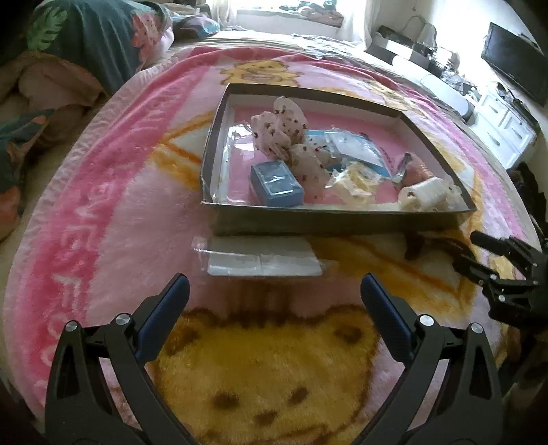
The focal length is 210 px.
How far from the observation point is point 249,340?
0.113 m

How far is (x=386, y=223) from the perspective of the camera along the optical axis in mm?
153

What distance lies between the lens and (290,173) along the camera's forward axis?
16.4 centimetres

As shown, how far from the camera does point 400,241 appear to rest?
0.567 ft

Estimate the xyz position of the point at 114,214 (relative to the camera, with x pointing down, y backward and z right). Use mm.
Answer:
(-4, -156, -148)

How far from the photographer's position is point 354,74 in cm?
51.4

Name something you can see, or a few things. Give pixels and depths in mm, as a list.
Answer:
- pink bear blanket [103, 212]: 155 mm
- blue case [276, 185]: 154 mm

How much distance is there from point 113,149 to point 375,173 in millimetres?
329

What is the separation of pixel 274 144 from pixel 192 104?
0.210 m

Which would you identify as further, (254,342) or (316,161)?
(316,161)

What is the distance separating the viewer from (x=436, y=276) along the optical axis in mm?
152

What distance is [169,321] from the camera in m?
0.080

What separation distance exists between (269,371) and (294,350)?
21mm

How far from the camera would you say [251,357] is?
0.347ft

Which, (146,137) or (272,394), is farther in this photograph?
(146,137)

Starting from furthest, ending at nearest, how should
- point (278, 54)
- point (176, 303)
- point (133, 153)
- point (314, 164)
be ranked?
point (278, 54)
point (133, 153)
point (314, 164)
point (176, 303)

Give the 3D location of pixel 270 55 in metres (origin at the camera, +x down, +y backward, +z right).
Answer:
(-0.479, -0.489, -0.009)

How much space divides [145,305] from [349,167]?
0.194 meters
